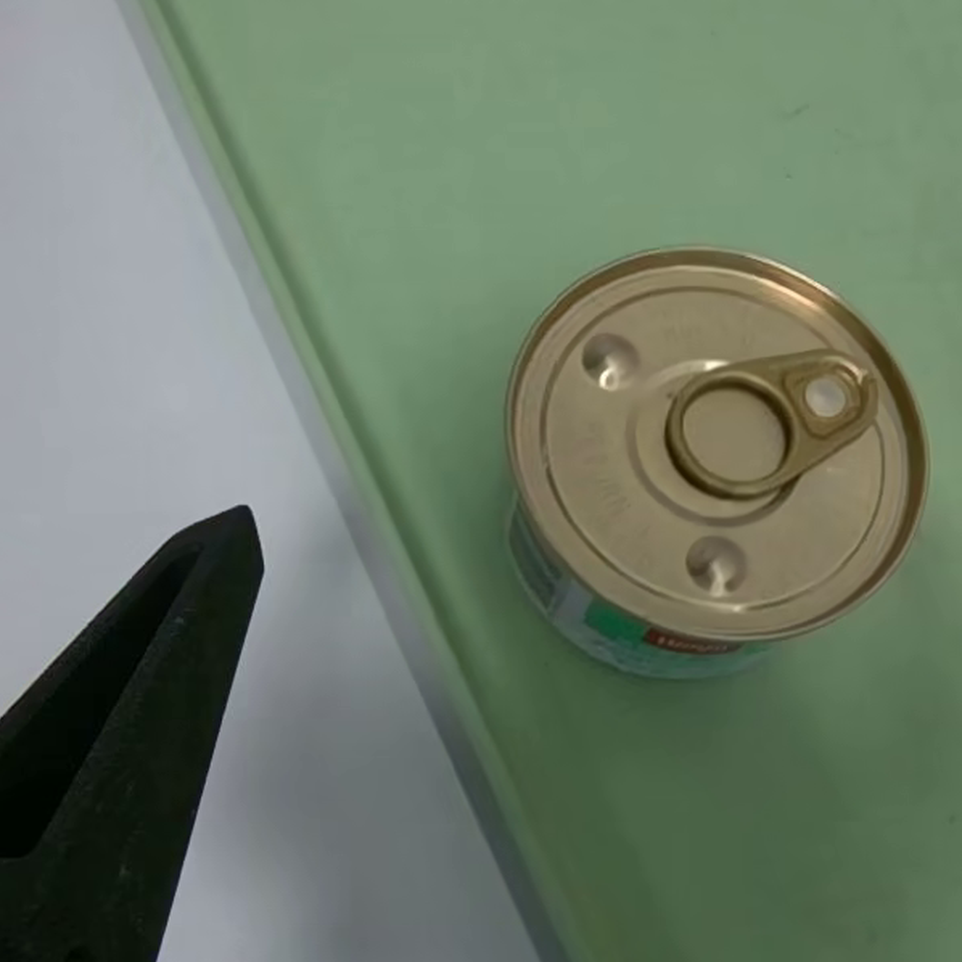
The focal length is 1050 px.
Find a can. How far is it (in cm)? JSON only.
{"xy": [718, 451], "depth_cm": 16.2}
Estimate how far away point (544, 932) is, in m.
0.168
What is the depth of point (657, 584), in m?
0.152
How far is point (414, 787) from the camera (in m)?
0.174
